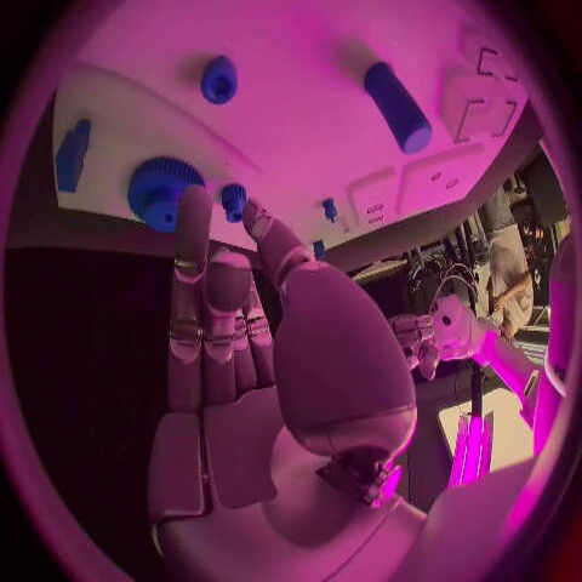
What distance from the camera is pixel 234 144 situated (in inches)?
3.00

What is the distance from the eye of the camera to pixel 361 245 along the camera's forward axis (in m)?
0.35

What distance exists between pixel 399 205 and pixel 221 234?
0.24 meters

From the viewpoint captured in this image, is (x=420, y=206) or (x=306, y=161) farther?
(x=420, y=206)

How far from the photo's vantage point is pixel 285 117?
0.225 feet

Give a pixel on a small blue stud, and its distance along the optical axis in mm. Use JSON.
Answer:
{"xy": [233, 199], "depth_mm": 115}

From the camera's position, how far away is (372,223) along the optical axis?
23.4cm

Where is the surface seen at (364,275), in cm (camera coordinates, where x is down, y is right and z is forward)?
(-12.0, 79.1, 154.9)

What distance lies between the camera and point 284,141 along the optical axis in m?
0.09

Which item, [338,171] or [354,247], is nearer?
[338,171]

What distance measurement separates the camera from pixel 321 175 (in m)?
0.13

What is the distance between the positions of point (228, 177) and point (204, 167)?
0.067 feet

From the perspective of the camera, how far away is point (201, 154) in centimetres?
8.3

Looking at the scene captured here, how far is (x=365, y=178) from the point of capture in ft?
0.45

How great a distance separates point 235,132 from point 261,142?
1.7 centimetres

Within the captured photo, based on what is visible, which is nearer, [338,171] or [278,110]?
[278,110]

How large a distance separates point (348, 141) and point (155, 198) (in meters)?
0.14

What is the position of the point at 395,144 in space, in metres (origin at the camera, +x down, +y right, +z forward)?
(-0.095, 0.090, 0.095)
